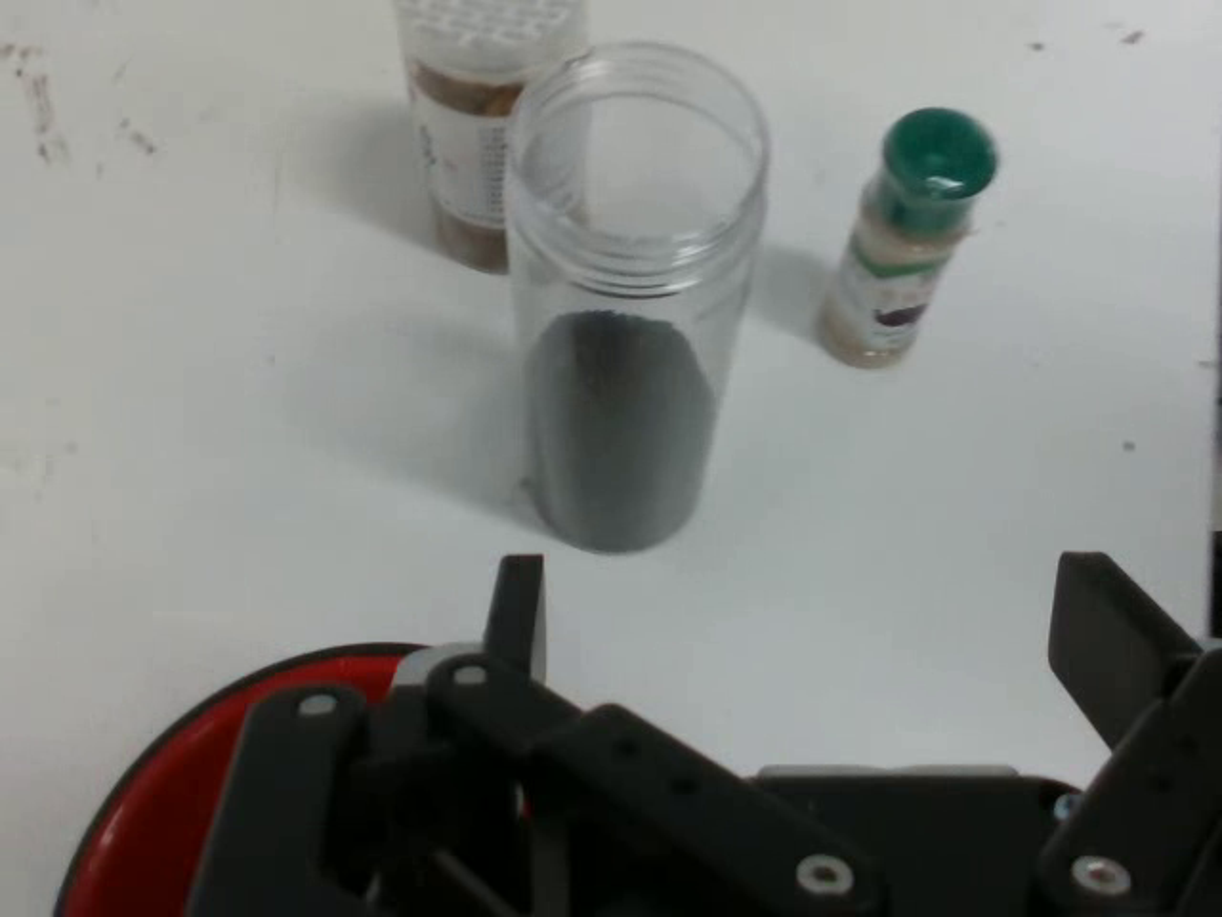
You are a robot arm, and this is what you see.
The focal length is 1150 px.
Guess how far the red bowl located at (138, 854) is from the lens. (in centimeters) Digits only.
31.2
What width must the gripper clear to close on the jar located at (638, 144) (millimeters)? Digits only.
60
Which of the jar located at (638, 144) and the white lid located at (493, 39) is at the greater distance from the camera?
white lid
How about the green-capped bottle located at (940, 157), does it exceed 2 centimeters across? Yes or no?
yes
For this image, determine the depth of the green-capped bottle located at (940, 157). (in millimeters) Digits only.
369
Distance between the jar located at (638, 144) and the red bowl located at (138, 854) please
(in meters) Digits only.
0.227
